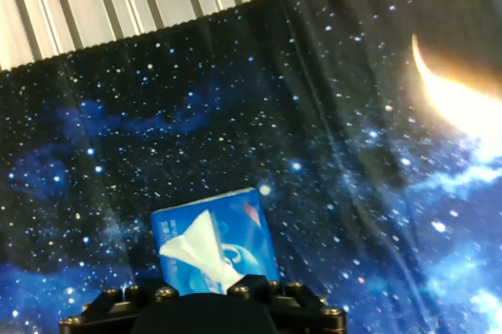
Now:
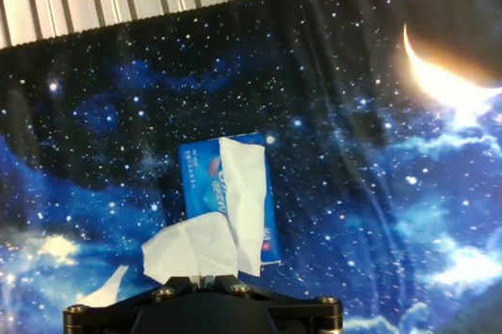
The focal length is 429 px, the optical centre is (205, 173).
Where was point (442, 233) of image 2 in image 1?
[480, 289]
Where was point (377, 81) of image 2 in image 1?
[387, 107]
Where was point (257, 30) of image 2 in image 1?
[236, 54]
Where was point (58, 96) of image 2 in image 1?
out of view
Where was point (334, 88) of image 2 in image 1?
[337, 120]
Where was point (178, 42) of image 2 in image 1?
[138, 74]
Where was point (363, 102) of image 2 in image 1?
[373, 134]
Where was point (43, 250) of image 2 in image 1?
out of view
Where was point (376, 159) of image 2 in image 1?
[396, 204]
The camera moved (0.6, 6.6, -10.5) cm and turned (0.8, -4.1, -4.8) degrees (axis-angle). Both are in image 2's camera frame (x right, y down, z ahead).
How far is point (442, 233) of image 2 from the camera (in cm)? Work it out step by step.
Same point in image 1: (480, 289)
Lens distortion: small
Without the rotation = (480, 289) rotated by (-0.8, 4.1, 4.8) degrees = (515, 327)
Parallax in y = 327 − 233 = 94 px
Pixels from centre = 327 − 173 = 154 px
Depth = (focal length × move down − pixels from centre × move ahead) / parallax = (429 × 6.6 − 154 × (-10.5)) / 94 = (2831.4 − (-1617)) / 94 = 4448.4 / 94 = 47.3 cm
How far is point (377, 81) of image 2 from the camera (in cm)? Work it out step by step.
Same point in image 1: (387, 107)
Lens distortion: small
Without the rotation = (387, 107) rotated by (-0.8, 4.1, 4.8) degrees = (429, 128)
Parallax in x = 429 − 377 = 52 px
Pixels from centre = 429 − 205 = 224 px
Depth = (focal length × move right − pixels from centre × move ahead) / parallax = (429 × 0.6 − 224 × (-10.5)) / 52 = (257.4 − (-2352)) / 52 = 2609.4 / 52 = 50.2 cm
